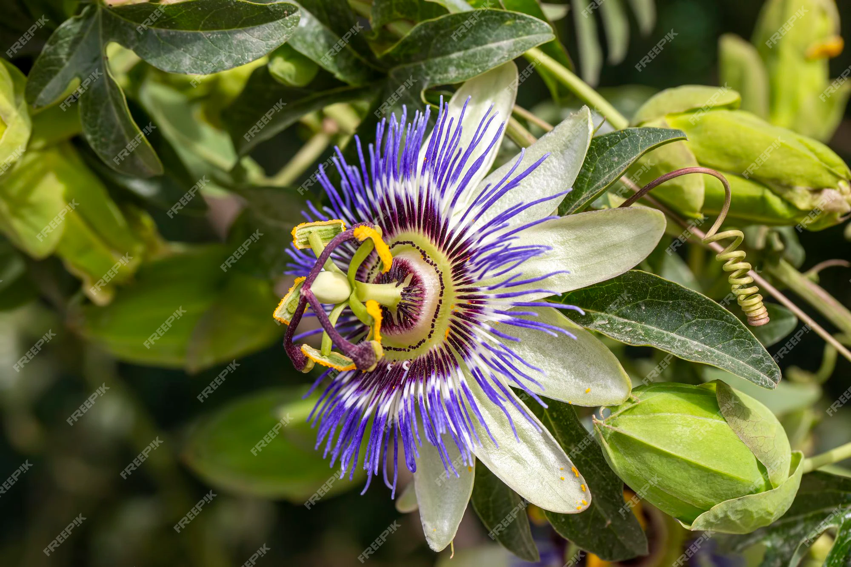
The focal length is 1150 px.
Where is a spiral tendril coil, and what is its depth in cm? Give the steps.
Pixel: (727, 254)
Edge pixels: (673, 172), (768, 320)
Span in the image = √((768 − 673)² + (320 − 172)²) = 176 px
True span ≈ 3.0 cm
Distance from the camera = focal length × true span / span in the image = 1150 × 3.0 / 176 = 19.6 cm
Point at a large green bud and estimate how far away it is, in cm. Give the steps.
Pixel: (703, 454)
Edge pixels: (595, 420), (796, 490)
Span in the image = √((796 − 595)² + (490 − 420)²) = 213 px
True span ≈ 3.4 cm
Distance from the camera = focal length × true span / span in the image = 1150 × 3.4 / 213 = 18.4 cm
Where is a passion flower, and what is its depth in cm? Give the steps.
Pixel: (458, 301)
Edge pixels: (435, 546), (479, 77)
Span in the image = √((479 − 435)² + (546 − 77)²) = 471 px
True span ≈ 8.1 cm
Distance from the camera = focal length × true span / span in the image = 1150 × 8.1 / 471 = 19.8 cm
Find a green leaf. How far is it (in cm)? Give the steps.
Pixel: (673, 324)
Edge pixels: (564, 294), (778, 368)
Span in the image = √((778 − 564)² + (368 − 294)²) = 226 px
True span ≈ 3.6 cm
Distance from the camera = focal length × true span / span in the image = 1150 × 3.6 / 226 = 18.3 cm
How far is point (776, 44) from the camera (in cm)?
27.0
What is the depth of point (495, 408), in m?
0.20
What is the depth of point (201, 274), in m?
0.27
